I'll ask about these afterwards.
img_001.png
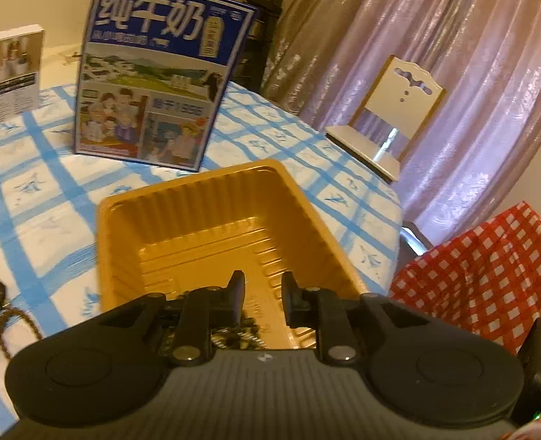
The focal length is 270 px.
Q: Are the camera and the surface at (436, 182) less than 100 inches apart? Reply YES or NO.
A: YES
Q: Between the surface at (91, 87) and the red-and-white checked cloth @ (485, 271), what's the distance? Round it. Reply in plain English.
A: Measured point to point, the surface at (91, 87) and the red-and-white checked cloth @ (485, 271) are 37 inches apart.
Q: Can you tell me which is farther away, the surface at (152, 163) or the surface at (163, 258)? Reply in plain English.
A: Of the surface at (152, 163) and the surface at (163, 258), the one with the larger depth is the surface at (152, 163).
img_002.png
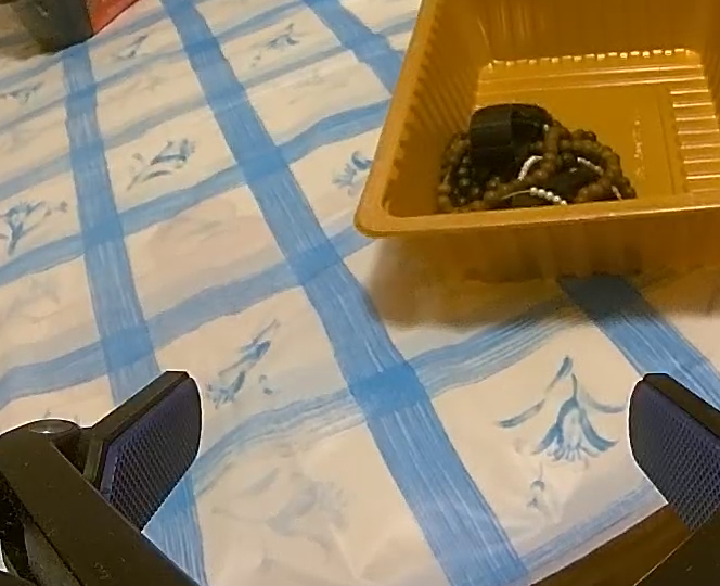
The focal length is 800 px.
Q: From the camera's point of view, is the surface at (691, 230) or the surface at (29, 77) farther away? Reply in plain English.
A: Between the surface at (691, 230) and the surface at (29, 77), the one that lies farther from the camera is the surface at (29, 77).
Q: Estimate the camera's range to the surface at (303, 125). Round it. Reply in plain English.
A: Along the camera's viewing axis, the surface at (303, 125) is 22 inches out.
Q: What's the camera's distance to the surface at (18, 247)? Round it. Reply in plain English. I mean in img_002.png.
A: The surface at (18, 247) appears at a camera distance of 21 inches.
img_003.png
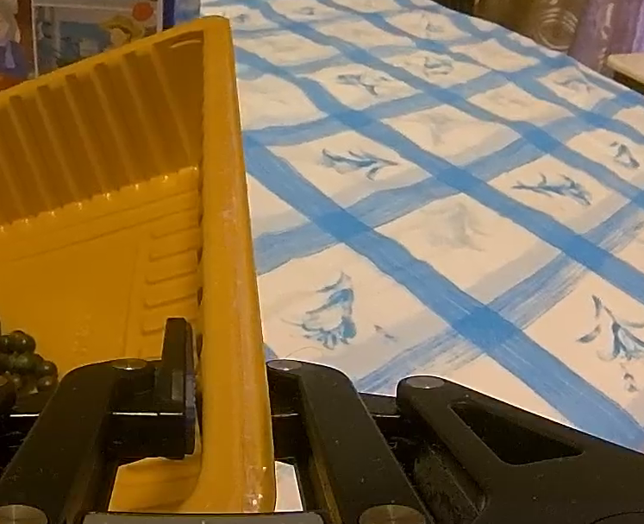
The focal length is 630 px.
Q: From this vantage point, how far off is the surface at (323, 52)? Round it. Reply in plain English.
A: The distance between the camera and the surface at (323, 52) comes out to 25 inches.
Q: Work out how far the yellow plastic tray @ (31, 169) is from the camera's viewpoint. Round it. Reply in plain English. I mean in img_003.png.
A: The yellow plastic tray @ (31, 169) sits 11 inches from the camera.
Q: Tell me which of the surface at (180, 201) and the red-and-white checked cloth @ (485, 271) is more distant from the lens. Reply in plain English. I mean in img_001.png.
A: Of the surface at (180, 201) and the red-and-white checked cloth @ (485, 271), the one farther from the camera is the red-and-white checked cloth @ (485, 271).
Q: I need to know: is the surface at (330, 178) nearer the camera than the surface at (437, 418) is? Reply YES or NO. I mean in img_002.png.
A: NO
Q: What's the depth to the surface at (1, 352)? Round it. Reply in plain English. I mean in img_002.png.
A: From the lens, the surface at (1, 352) is about 18 inches away.
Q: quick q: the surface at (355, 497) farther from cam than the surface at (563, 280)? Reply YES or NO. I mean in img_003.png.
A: NO
